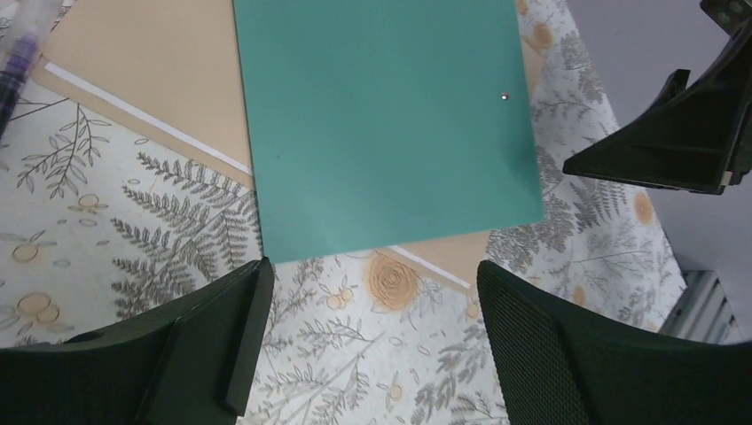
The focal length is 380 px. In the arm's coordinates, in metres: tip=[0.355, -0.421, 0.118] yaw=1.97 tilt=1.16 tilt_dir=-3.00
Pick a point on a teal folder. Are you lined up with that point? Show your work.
Teal folder: pixel (393, 145)
Where the gripper would land if lowered vertically: (290, 276)
Error right in the image ≈ 0.068 m
Error up in the image ≈ 0.096 m
Image right, in the arm's axes = (cos(yaw), sin(yaw)) = (cos(1.97), sin(1.97)) = (-0.389, 0.921)
Image up, in the arm's axes = (-sin(yaw), cos(yaw)) = (-0.921, -0.389)
Move = error right · image right + error up · image up = 0.068 · (-0.389, 0.921) + 0.096 · (-0.921, -0.389) = (-0.115, 0.025) m
Goal = tip + move = (0.355, -0.421) + (-0.115, 0.025) = (0.240, -0.396) m
Distance to move = √((-0.115)² + 0.025²) = 0.118 m
Lined up (within 0.02 m)? 0.118 ≥ 0.02, so no
